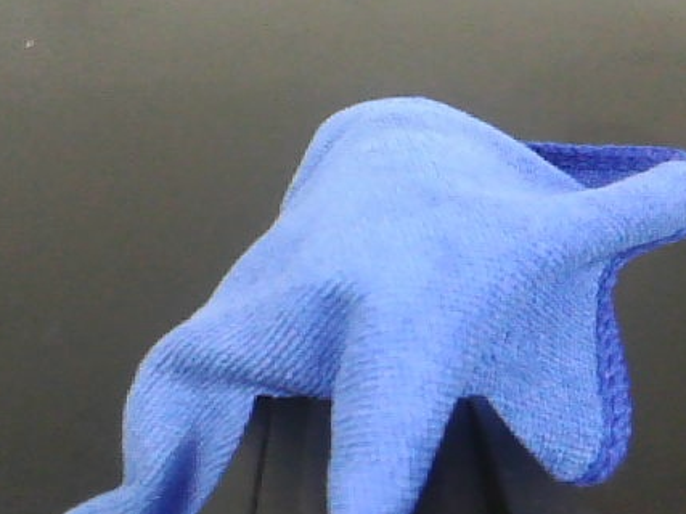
2 m: is the point at column 641, row 42 farther than that from the camera? No.
Tell me which of the point at column 233, row 314 and the point at column 424, row 15 sits nearer to the lens. Answer in a sentence. In this photo, of the point at column 233, row 314 and the point at column 424, row 15, the one closer to the camera is the point at column 233, row 314.
What is the distance between the camera and the point at column 468, row 357? Answer in a sentence. The distance between the lens and the point at column 468, row 357 is 0.104 m.
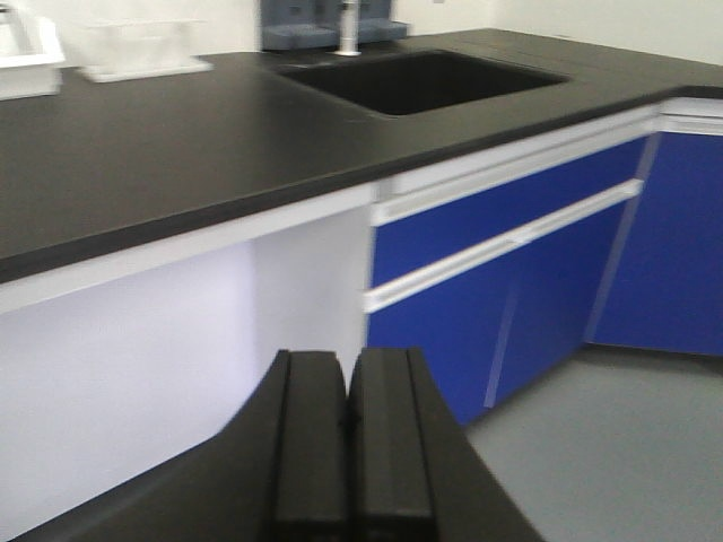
0.5 m: is the point at column 612, row 61 farther than that from the camera? Yes.
Tell me which of the point at column 77, row 303 and the point at column 646, row 157 sits nearer to the lens. Answer in a sentence. In this photo, of the point at column 77, row 303 and the point at column 646, row 157, the one closer to the camera is the point at column 77, row 303.
What is the distance between the camera and the point at column 362, row 317? Answer in a sentence. The distance between the lens and the point at column 362, row 317 is 0.843 m.
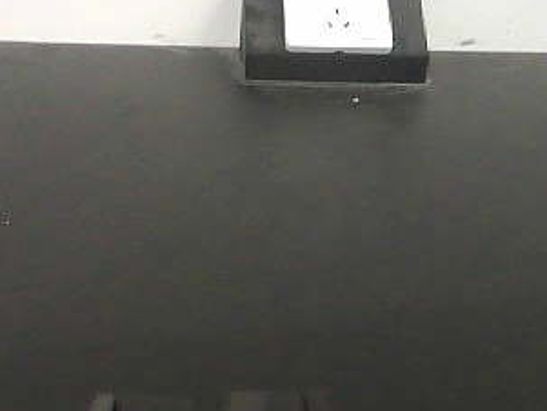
0.2 m: is the point at column 93, row 330 farther than that from the camera? Yes.
Tell me which of the point at column 133, row 155 and the point at column 19, row 86 sits nearer to the lens. Answer in a sentence. In this photo, of the point at column 133, row 155 and the point at column 19, row 86, the one closer to the camera is the point at column 133, row 155.
What is the distance between the camera and the point at column 104, row 282? Answer in a sentence. The distance between the lens and the point at column 104, row 282 is 0.442 m.
